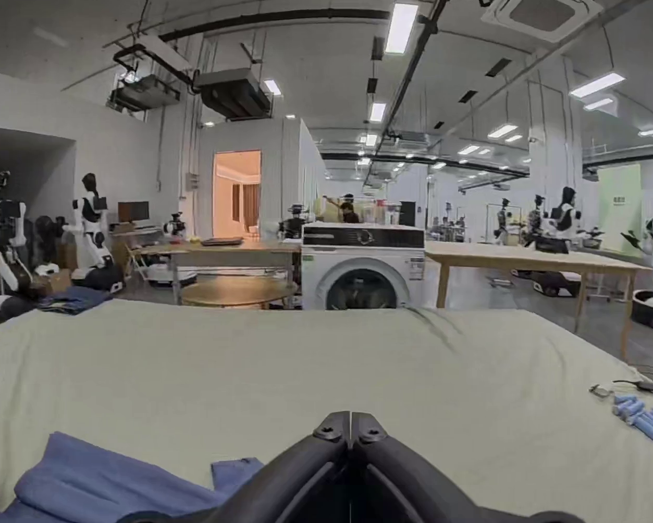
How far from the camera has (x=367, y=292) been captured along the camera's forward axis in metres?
1.424

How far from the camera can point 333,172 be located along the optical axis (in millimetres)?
8382

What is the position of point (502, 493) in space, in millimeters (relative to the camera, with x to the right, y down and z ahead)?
(206, 273, 234)

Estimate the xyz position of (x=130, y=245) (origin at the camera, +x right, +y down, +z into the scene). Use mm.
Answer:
(-3200, -307, 4191)

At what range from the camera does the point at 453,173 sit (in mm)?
7531

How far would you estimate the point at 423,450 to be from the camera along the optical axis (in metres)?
0.335

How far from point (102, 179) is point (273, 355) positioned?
5519mm

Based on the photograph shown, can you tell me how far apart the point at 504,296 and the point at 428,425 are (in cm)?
369.2

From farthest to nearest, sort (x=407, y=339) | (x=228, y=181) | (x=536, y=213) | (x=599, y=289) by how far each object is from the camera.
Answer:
(x=228, y=181)
(x=536, y=213)
(x=599, y=289)
(x=407, y=339)

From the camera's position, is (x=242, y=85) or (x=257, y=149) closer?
(x=242, y=85)

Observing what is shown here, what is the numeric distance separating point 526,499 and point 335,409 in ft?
1.046

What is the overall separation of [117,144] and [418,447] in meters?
6.320

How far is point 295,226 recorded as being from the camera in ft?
9.213

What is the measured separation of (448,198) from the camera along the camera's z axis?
24.901 ft

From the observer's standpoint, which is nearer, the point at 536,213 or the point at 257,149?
the point at 536,213

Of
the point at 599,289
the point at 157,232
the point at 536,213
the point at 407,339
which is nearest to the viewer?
the point at 407,339

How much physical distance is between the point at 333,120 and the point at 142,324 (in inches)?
356.56

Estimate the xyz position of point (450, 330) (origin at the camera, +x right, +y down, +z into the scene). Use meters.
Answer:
(0.349, 0.191, 0.769)

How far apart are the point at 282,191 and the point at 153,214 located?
281.0cm

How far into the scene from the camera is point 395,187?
791.6 centimetres

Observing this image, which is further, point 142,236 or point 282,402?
point 142,236

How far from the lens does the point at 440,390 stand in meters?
0.483

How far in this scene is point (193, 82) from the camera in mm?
4700
